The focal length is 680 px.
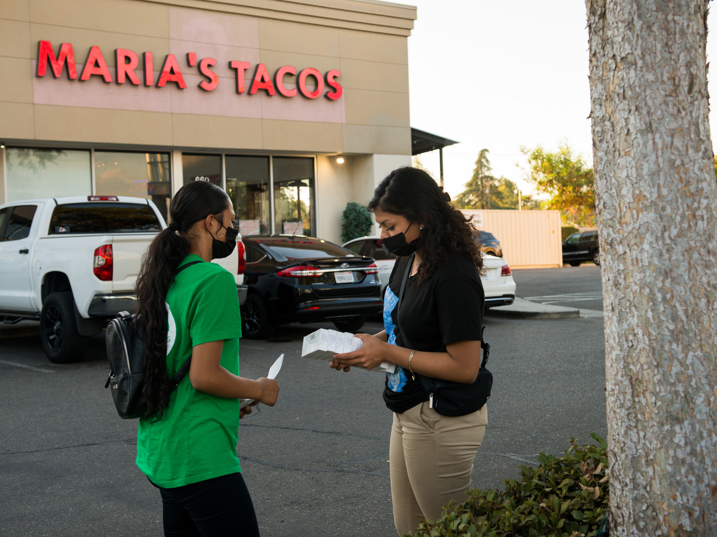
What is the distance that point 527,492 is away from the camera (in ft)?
8.25

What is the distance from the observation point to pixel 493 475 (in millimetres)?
4501

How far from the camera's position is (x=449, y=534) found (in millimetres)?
2152

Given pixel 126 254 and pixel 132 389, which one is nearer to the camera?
pixel 132 389

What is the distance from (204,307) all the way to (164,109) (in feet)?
52.3

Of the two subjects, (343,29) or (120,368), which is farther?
(343,29)

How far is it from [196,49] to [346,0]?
4.60m

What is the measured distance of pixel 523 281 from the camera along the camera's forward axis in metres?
21.3

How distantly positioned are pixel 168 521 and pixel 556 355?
7178 millimetres

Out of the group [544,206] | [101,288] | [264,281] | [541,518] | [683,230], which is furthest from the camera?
[544,206]

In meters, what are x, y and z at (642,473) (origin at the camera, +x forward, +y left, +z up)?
(1.96, -0.83, -0.60)

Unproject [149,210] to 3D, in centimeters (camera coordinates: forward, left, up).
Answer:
(950, 293, 81)

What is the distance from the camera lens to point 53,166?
54.5 feet

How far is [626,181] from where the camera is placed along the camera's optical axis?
1932 millimetres

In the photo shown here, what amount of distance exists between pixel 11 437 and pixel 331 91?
49.2 ft

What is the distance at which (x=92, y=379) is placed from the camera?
757 centimetres

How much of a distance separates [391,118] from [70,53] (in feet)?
28.5

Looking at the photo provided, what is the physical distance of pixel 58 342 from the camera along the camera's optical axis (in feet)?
27.7

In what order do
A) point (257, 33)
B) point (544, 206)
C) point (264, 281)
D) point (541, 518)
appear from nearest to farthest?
1. point (541, 518)
2. point (264, 281)
3. point (257, 33)
4. point (544, 206)

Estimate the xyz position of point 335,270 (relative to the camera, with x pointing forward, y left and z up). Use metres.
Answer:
(10.10, 0.35, -0.03)

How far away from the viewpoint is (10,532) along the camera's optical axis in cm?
372

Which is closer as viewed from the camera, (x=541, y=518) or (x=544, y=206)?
(x=541, y=518)

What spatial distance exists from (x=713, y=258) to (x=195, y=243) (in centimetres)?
164
